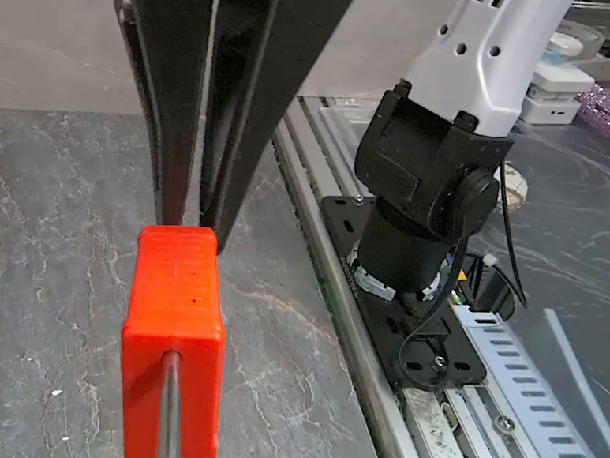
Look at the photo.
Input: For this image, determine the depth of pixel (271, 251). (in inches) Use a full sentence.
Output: From the lens, pixel (271, 251) is about 18.7 inches away.
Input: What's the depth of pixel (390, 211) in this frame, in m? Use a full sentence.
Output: Relative to the camera, pixel (390, 211) sits at a depth of 0.414 metres.
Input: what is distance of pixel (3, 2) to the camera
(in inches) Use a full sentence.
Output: The depth of pixel (3, 2) is 21.6 inches.
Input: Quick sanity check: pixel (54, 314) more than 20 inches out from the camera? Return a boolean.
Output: false
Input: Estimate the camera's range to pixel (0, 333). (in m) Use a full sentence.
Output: The estimated depth of pixel (0, 333) from the camera is 0.338 metres.
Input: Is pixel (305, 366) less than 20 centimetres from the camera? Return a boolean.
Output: false
